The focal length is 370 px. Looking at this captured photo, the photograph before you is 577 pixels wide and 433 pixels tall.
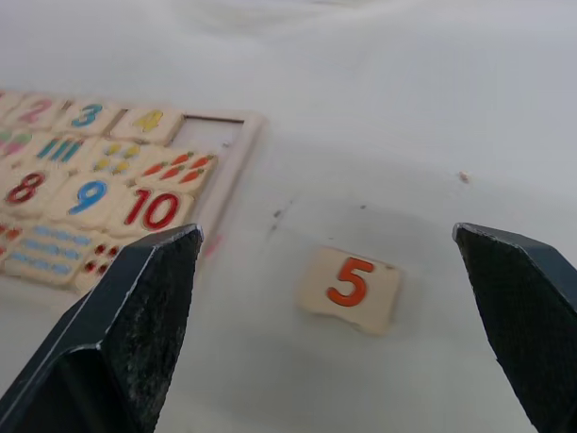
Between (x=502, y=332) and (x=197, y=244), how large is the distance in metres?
0.077

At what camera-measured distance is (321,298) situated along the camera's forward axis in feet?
0.472

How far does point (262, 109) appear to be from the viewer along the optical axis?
216 mm

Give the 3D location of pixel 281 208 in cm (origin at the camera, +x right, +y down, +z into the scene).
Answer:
(-0.3, -0.4, 17.3)

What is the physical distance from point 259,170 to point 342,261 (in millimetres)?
66

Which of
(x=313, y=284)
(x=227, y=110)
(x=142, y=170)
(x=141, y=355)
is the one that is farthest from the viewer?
(x=227, y=110)

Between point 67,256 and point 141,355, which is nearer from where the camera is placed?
point 141,355

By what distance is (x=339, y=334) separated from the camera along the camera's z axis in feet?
0.441

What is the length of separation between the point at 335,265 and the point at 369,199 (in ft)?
0.125

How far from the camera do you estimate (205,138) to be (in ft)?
0.667

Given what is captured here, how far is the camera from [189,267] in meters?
0.094

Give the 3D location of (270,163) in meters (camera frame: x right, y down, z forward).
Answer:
(-0.009, -0.027, 0.190)

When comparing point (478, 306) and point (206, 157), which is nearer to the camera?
point (478, 306)

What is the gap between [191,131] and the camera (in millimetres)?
207

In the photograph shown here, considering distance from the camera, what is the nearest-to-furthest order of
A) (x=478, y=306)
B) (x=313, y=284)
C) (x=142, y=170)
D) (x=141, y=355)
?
(x=141, y=355) → (x=478, y=306) → (x=313, y=284) → (x=142, y=170)

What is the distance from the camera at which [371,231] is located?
0.160 m

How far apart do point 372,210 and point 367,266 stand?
29 millimetres

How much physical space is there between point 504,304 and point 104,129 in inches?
8.38

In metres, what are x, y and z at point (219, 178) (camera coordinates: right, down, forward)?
(-0.034, -0.019, 0.183)

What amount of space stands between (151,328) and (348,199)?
11.9 cm

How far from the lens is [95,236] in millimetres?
166

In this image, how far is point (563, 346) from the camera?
0.202 ft

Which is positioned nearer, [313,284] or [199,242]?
[199,242]
